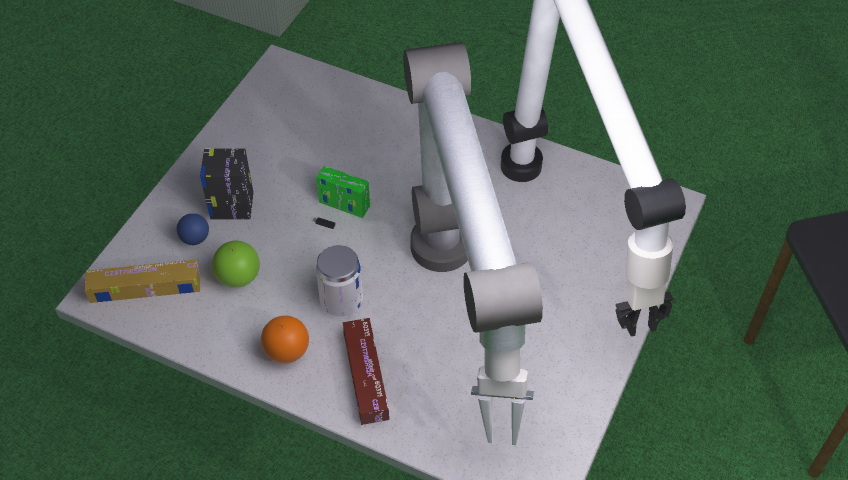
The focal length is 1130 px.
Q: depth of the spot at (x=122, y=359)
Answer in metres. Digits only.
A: 2.87
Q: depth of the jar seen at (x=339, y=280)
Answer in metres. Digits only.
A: 1.84
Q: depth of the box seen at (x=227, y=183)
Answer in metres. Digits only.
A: 1.97
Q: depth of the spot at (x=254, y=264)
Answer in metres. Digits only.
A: 1.92
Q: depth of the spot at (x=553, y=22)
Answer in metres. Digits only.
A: 1.78
